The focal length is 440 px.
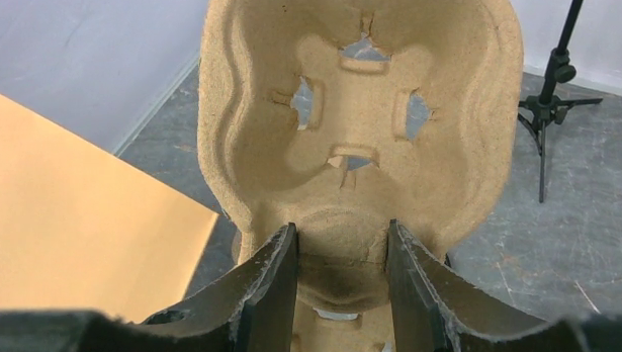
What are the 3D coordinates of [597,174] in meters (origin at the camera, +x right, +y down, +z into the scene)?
(0.373, -0.002, 0.537)

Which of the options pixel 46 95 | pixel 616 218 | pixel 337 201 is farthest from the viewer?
pixel 46 95

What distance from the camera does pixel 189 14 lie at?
34.80 inches

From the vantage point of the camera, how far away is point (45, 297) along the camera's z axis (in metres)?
0.380

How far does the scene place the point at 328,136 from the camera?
0.185m

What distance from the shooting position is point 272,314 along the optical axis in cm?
9.3

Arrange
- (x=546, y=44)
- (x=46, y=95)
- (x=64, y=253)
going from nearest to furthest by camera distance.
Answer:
(x=64, y=253), (x=546, y=44), (x=46, y=95)

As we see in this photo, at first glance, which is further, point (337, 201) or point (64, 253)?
point (64, 253)

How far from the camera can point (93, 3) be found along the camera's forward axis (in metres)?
0.726

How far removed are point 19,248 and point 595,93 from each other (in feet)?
2.319

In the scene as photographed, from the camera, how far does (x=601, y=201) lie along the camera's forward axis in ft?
1.700

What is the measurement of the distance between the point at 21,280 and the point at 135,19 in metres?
0.559

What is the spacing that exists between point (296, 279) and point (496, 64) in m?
0.095

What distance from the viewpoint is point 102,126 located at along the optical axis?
2.672 feet

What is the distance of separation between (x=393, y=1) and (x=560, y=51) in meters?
0.399

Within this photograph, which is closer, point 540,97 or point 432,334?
point 432,334

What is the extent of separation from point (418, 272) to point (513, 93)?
74 millimetres

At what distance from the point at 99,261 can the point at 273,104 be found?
32.7 centimetres

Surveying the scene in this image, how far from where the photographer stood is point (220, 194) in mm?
149

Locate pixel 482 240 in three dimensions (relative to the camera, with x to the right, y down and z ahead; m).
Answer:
(0.217, 0.081, 0.533)

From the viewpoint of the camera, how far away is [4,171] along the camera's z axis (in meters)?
0.353

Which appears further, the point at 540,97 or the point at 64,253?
the point at 540,97

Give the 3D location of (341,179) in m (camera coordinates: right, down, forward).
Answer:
(0.012, 0.001, 0.174)
